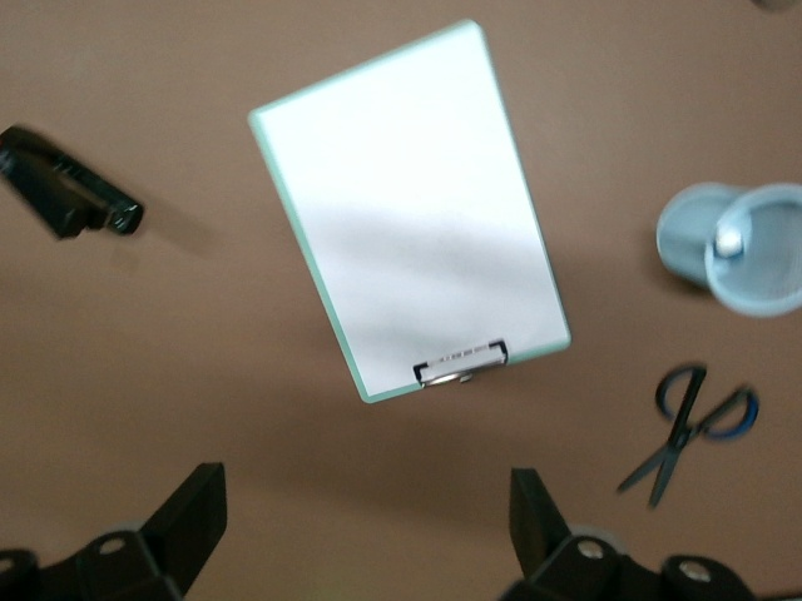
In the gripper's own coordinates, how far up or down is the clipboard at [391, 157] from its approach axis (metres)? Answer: Move 0.16 metres up.
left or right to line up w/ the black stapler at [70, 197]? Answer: Left, no doubt.
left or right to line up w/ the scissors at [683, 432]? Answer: Right, no doubt.
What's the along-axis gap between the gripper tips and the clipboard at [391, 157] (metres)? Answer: About 0.30 metres along the axis.
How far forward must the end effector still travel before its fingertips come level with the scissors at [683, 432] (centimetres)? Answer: Looks like 31 centimetres.
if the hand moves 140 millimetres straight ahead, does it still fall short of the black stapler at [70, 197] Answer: yes
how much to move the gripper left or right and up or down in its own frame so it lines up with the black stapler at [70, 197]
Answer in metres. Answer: Move 0.27 metres left and 0.12 metres up.
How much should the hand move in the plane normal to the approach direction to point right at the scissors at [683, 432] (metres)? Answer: It's 0.30 metres right and 0.11 metres down in the gripper's frame.
